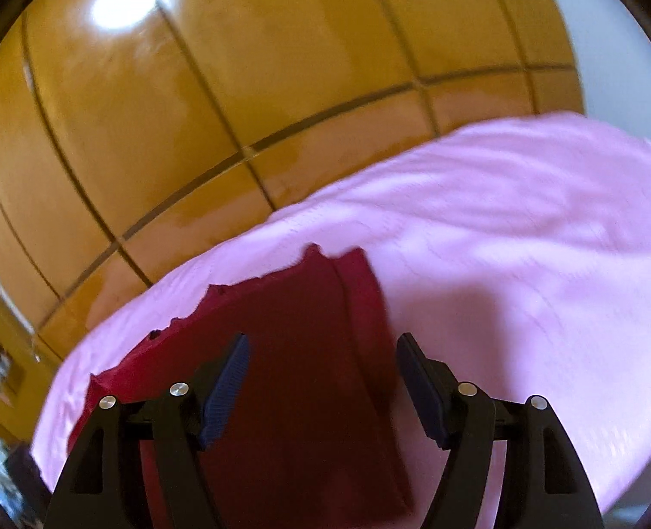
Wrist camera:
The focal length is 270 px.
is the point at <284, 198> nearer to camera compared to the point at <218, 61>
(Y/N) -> N
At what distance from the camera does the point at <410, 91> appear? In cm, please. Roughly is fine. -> 44 centimetres
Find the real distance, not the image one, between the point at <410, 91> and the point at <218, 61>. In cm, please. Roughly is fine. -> 38 centimetres
